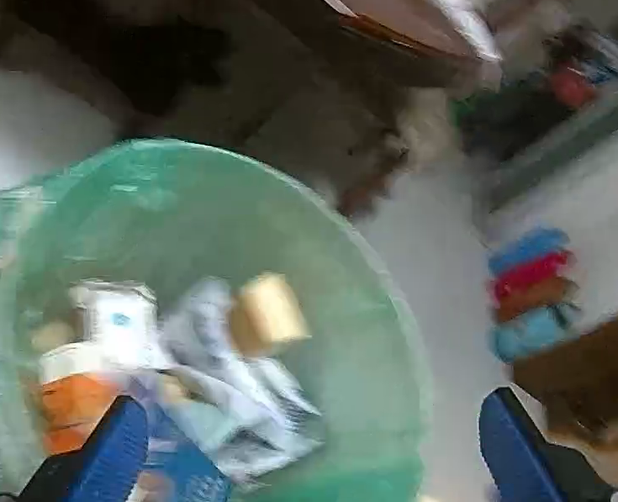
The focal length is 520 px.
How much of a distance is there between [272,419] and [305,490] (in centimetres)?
5.3

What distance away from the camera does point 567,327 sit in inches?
64.57

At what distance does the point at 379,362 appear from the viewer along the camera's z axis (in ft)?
1.081

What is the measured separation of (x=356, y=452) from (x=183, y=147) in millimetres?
213

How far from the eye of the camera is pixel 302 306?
357 millimetres

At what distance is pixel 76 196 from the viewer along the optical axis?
0.219 meters

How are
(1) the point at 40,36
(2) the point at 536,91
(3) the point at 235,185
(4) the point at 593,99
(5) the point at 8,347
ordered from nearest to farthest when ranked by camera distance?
(5) the point at 8,347 → (3) the point at 235,185 → (1) the point at 40,36 → (4) the point at 593,99 → (2) the point at 536,91

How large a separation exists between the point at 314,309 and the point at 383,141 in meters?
1.505

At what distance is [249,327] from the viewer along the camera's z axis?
0.328 meters

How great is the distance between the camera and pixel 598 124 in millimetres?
1891

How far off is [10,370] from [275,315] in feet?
0.608

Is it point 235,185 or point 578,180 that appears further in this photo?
point 578,180

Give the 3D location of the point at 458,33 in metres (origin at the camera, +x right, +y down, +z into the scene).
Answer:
(0.230, -0.339, 0.724)

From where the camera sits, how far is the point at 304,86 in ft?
5.895

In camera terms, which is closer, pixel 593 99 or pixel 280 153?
pixel 280 153

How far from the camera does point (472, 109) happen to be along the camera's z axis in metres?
2.477

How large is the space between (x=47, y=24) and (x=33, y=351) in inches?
37.89

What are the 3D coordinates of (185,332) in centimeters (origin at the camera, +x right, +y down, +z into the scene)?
(-8.1, 5.3, 32.9)

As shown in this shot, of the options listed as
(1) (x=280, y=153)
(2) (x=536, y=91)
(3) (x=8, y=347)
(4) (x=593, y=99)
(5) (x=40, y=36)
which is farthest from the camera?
(2) (x=536, y=91)

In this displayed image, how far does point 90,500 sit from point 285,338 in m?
0.241

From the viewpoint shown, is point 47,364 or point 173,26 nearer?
point 47,364

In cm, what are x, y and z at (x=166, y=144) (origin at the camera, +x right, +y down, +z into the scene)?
(-7.4, -5.5, 25.5)

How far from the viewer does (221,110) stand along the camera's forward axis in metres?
1.446
